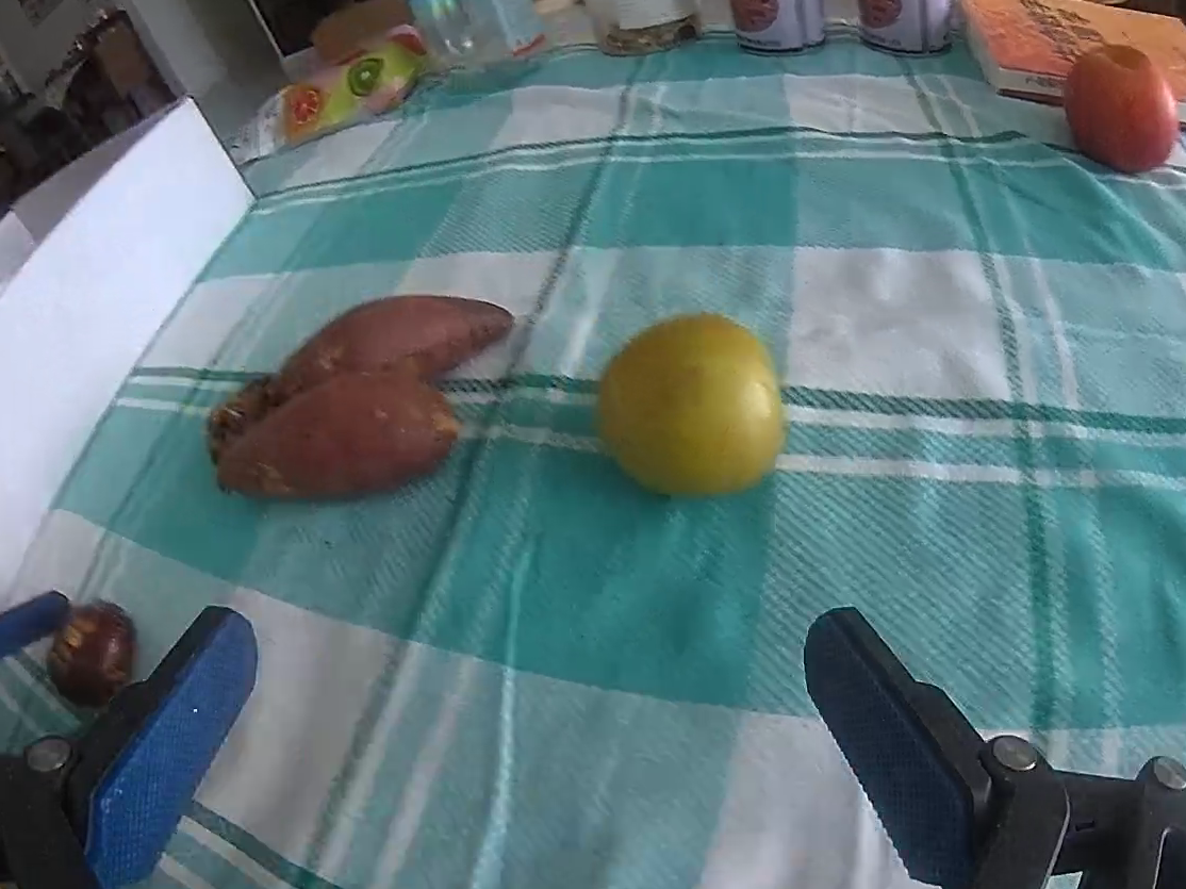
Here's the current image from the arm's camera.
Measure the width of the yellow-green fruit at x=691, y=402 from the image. 0.049m
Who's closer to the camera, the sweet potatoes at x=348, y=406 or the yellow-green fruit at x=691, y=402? the yellow-green fruit
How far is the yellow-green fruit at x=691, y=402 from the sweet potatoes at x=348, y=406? 0.105m
